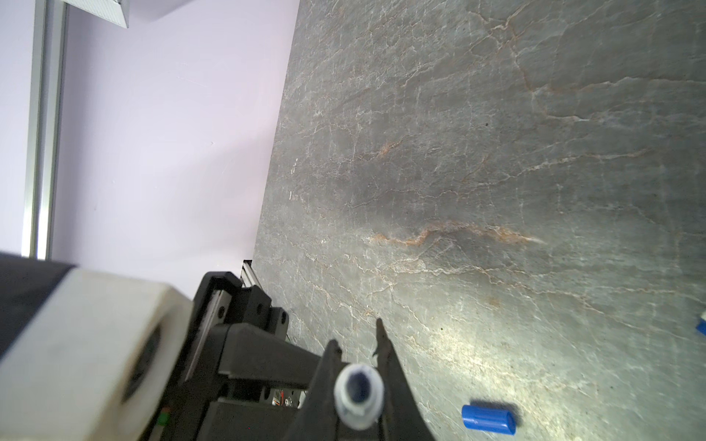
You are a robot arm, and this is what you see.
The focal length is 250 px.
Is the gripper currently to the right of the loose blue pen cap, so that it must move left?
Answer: no
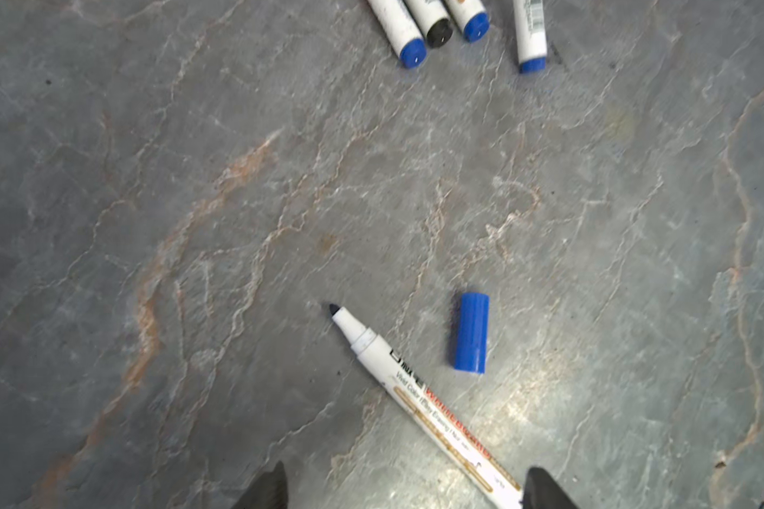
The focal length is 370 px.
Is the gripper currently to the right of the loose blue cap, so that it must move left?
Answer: no
